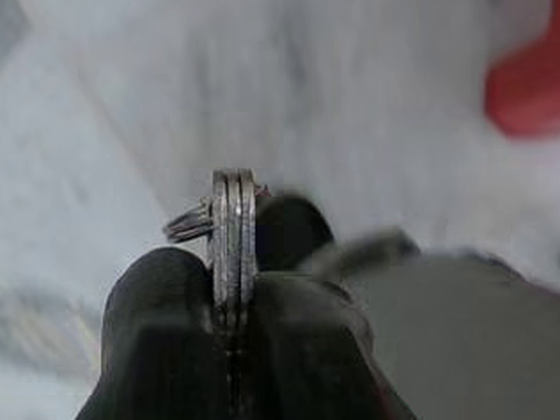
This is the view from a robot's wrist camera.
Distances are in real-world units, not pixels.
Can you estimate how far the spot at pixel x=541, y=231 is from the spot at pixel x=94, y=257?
~37.7 cm

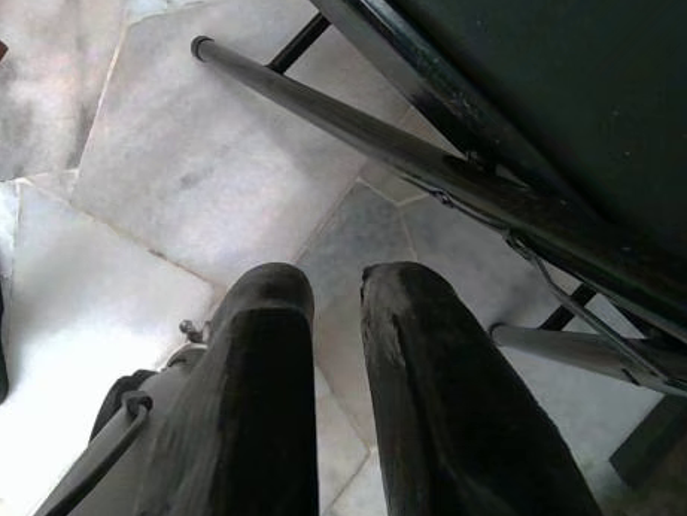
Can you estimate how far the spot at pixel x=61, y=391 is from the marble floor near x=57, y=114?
~29.6 cm

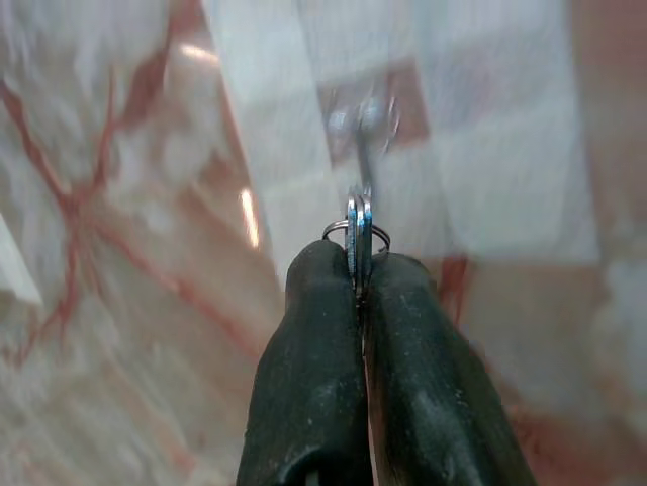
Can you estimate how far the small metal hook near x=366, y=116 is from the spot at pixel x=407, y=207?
~2.9 cm

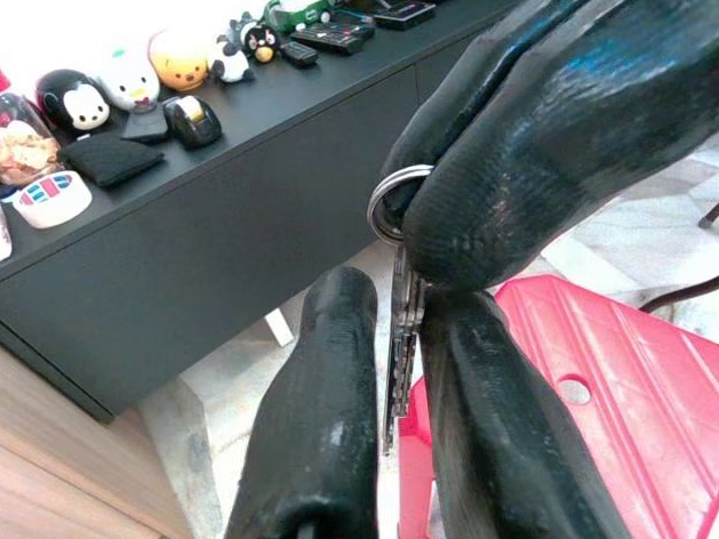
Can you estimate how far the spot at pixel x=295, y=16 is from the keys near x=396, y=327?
~105.3 cm

